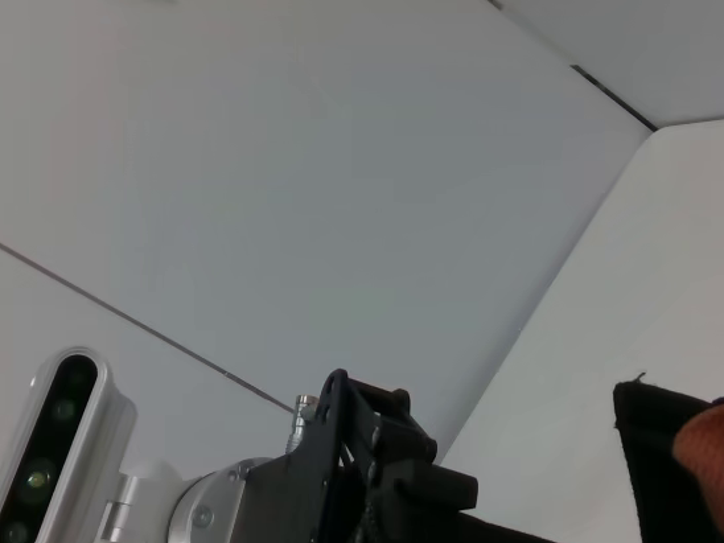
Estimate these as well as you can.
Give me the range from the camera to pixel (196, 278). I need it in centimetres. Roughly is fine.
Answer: It's about 70 centimetres away.
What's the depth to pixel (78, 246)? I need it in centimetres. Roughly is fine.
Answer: Approximately 67 centimetres.
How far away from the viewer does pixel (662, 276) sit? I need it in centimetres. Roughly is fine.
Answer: I'd say 60 centimetres.
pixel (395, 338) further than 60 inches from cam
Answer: no
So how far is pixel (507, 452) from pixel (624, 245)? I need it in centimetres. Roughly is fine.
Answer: That's roughly 20 centimetres.
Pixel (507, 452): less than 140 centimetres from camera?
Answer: yes
